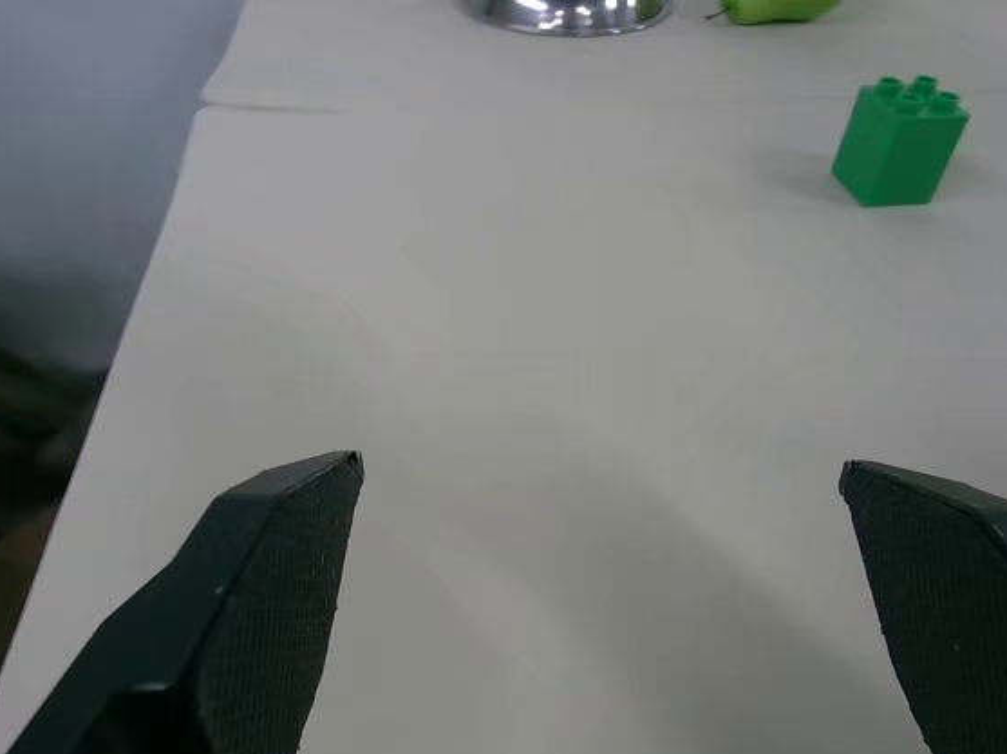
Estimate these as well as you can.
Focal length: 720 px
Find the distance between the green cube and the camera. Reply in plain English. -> The green cube lies at roughly 258 millimetres from the camera.
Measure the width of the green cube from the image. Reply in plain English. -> In reality, the green cube is 41 millimetres wide.
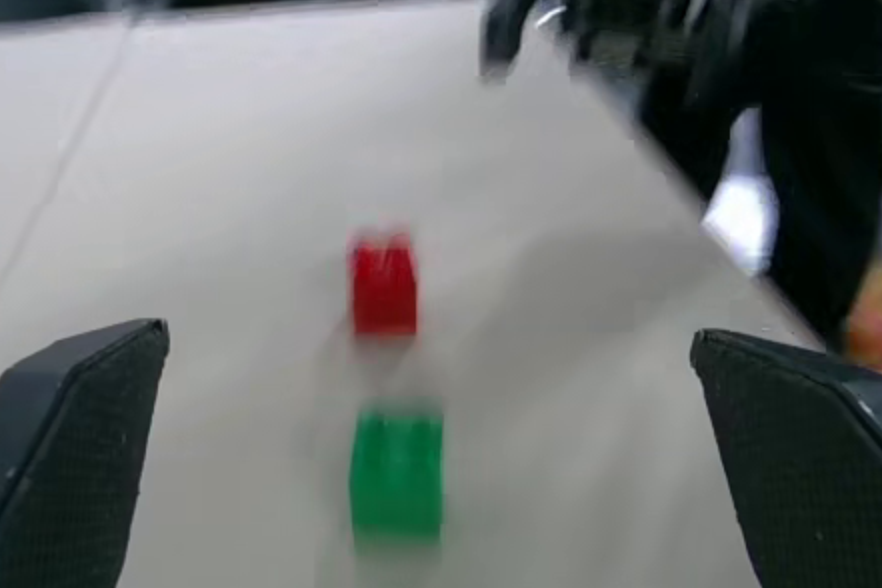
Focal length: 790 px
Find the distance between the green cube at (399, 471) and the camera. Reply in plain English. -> The green cube at (399, 471) lies at roughly 262 millimetres from the camera.
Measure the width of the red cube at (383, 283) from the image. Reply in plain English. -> In reality, the red cube at (383, 283) is 29 millimetres wide.
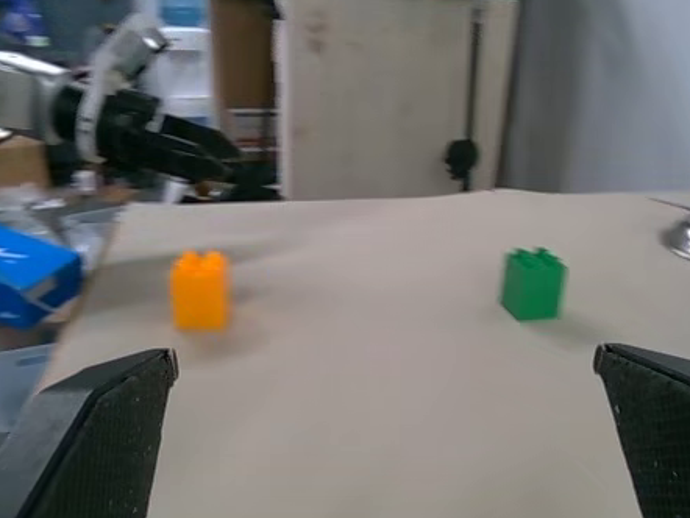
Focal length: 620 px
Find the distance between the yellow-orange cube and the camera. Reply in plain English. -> The yellow-orange cube lies at roughly 368 millimetres from the camera.
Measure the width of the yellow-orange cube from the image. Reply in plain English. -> In reality, the yellow-orange cube is 36 millimetres wide.
